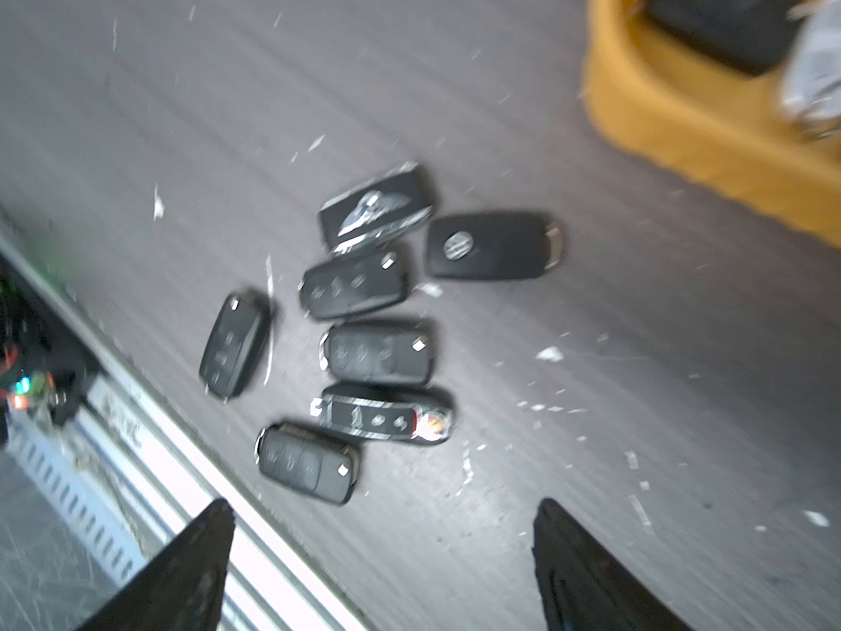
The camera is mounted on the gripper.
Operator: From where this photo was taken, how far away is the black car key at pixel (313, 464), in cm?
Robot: 22.3 cm.
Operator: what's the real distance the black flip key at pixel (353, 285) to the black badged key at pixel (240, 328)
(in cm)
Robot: 8.0 cm.
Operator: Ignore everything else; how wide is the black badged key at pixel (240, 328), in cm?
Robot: 3.5 cm.
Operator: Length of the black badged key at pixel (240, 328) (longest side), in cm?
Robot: 6.8 cm.
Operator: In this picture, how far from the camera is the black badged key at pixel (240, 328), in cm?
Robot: 23.3 cm.
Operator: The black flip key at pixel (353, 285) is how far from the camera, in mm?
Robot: 213 mm.
